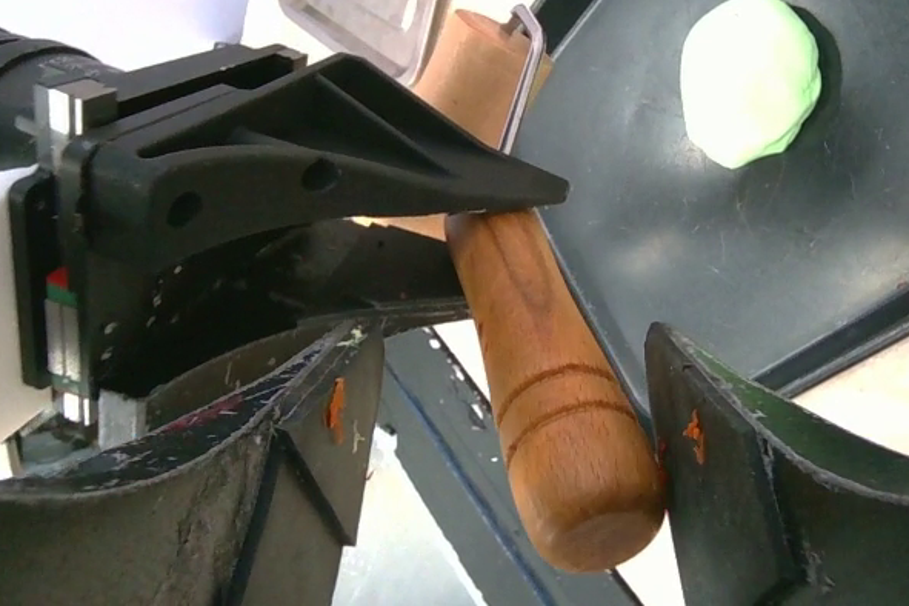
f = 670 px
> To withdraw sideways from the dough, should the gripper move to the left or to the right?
left
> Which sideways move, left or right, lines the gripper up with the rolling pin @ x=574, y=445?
right
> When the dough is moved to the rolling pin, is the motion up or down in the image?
down
